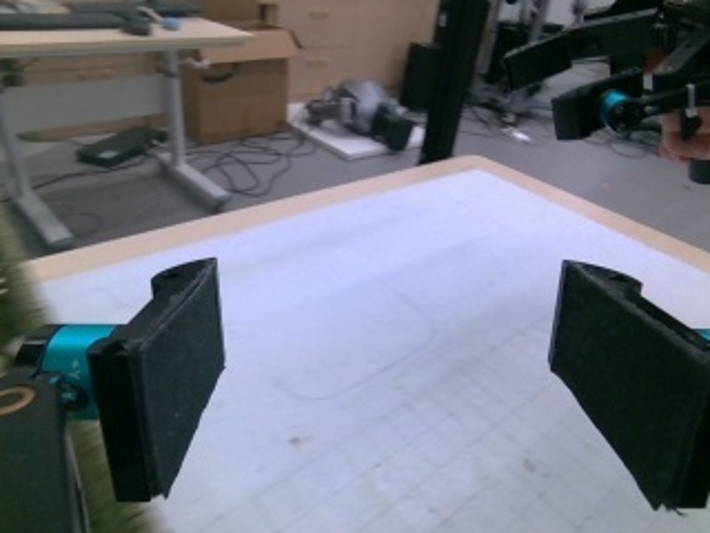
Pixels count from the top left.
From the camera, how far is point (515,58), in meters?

0.30 metres

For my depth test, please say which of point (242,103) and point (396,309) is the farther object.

Point (242,103)

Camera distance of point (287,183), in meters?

2.16 metres

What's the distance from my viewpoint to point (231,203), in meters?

1.94 metres

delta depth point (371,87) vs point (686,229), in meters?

0.47 metres

